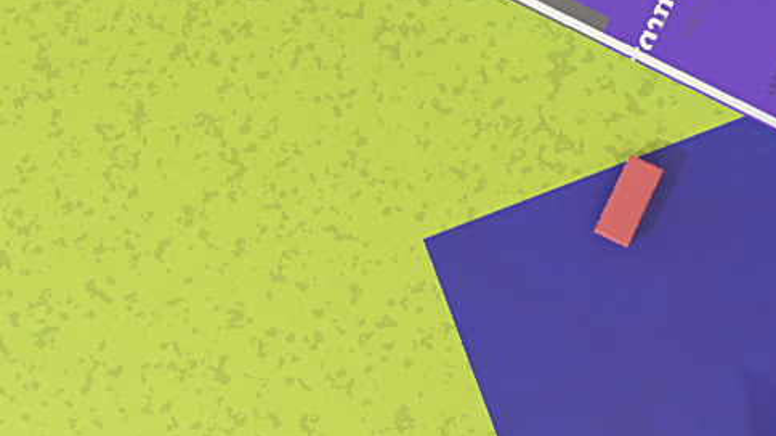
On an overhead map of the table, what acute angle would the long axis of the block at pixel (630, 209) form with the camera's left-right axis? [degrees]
64°

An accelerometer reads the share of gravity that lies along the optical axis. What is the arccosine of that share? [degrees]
7°

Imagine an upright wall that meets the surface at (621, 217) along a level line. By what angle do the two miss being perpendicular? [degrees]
0°

